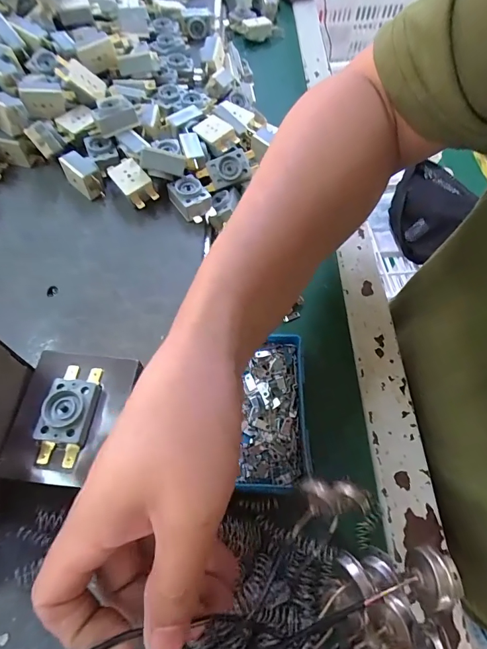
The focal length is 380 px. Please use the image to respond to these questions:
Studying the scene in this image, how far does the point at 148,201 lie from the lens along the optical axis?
1.121ft

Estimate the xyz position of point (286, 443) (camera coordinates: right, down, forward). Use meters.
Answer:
(0.031, 0.087, 0.274)

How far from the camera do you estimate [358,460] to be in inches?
12.62

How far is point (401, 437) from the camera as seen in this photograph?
286mm

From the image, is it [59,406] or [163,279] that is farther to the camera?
[163,279]

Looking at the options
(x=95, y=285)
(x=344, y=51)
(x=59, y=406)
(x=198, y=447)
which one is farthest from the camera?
(x=344, y=51)

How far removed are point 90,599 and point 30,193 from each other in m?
0.338

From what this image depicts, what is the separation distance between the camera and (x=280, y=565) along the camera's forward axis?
0.782 feet

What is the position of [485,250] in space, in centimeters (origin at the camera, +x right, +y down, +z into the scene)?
(16.9, -5.1, 26.3)

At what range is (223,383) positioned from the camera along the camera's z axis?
0.150 m

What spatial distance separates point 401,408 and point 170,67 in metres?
0.428

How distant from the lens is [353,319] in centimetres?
33.7

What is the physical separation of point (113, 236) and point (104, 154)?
0.295ft

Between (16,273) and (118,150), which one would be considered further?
(118,150)

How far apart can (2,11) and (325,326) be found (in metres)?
0.479

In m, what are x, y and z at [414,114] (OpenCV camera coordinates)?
(0.104, -0.128, 0.229)

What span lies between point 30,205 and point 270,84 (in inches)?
18.18

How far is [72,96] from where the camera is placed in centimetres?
37.1

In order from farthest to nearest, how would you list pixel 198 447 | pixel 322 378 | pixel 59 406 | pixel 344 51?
pixel 344 51 > pixel 322 378 > pixel 59 406 > pixel 198 447

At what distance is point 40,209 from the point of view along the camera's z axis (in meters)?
0.344

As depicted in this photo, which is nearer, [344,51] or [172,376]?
[172,376]

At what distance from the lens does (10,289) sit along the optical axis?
308 millimetres

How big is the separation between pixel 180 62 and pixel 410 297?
0.366 m
